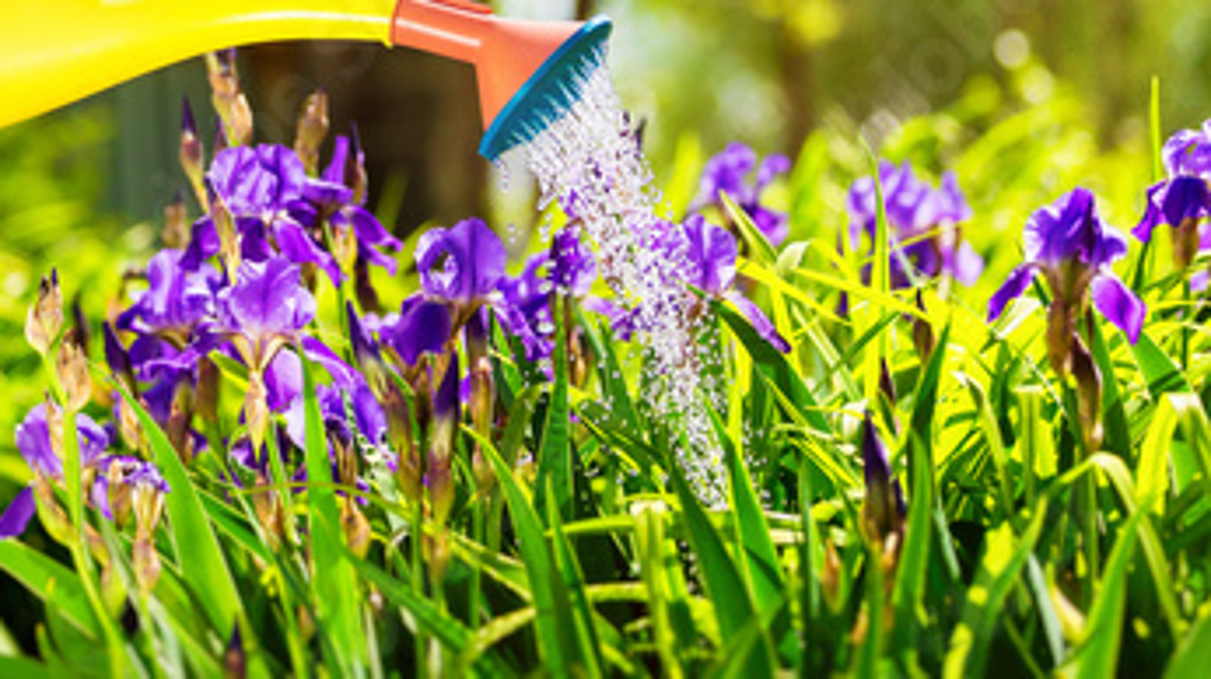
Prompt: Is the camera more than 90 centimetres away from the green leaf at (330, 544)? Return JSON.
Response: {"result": true}

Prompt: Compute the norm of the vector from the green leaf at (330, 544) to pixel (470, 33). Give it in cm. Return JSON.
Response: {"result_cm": 33}

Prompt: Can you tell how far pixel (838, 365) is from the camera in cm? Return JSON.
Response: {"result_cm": 162}

